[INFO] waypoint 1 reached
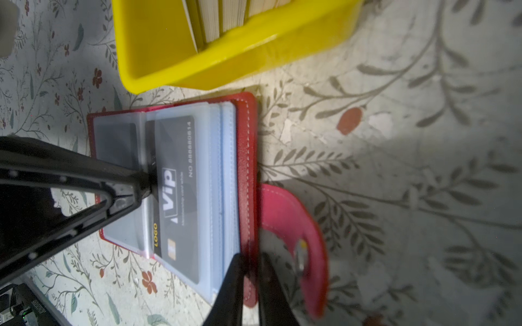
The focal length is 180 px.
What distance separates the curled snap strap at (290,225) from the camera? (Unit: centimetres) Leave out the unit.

8.4

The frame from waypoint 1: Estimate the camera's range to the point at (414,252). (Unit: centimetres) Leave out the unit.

6.6

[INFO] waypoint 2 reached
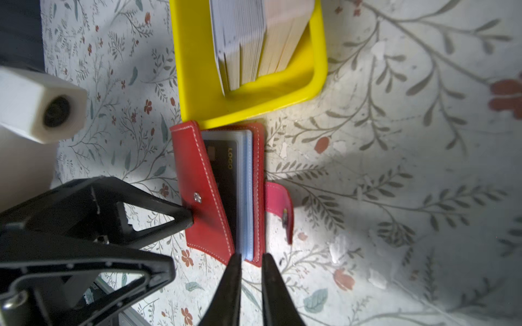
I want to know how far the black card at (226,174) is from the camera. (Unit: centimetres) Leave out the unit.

14.3

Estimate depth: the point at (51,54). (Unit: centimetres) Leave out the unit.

41.7

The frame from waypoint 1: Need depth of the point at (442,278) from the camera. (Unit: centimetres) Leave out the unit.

6.3

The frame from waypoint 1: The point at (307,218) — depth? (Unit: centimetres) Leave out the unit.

7.9

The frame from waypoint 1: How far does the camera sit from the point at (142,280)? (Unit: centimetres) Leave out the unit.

14.9

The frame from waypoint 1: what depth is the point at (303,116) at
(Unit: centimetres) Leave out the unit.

8.2

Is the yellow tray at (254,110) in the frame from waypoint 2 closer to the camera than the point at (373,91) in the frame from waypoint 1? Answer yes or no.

No.

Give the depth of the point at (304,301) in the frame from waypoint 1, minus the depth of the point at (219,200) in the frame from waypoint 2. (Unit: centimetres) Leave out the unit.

-4.0

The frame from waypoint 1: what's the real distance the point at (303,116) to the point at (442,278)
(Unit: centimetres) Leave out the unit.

7.3

